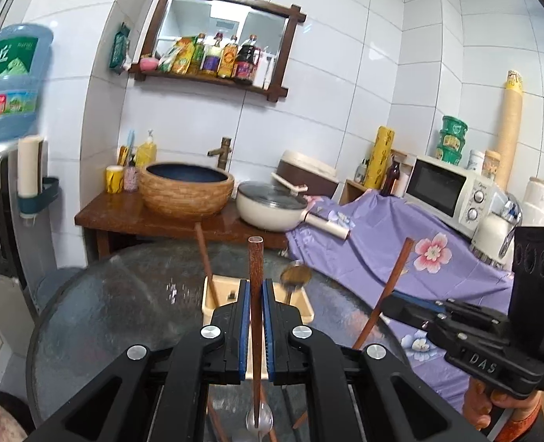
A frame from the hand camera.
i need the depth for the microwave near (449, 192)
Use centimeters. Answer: About 80.9cm
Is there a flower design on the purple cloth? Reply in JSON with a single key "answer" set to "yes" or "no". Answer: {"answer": "yes"}
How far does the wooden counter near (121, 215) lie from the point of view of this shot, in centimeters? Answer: About 72.7cm
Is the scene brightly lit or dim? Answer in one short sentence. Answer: The scene is brightly lit.
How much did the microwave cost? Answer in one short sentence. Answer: The photo can't tell how much the microwave cost.
